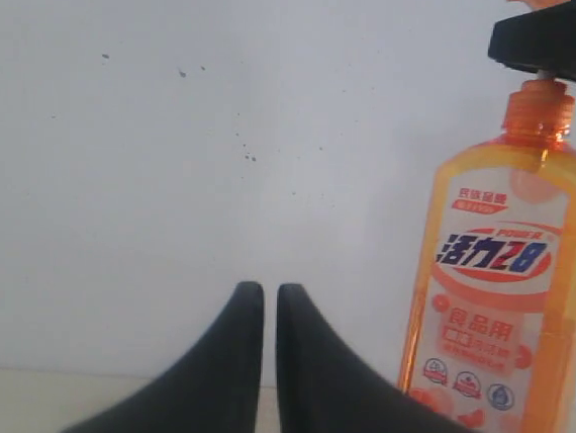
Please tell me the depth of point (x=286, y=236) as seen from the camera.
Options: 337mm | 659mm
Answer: 659mm
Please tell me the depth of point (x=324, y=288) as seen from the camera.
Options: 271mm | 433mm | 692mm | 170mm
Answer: 692mm
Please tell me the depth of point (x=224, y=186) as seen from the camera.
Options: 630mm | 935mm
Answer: 630mm
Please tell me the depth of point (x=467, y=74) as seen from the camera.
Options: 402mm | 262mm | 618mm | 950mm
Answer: 618mm
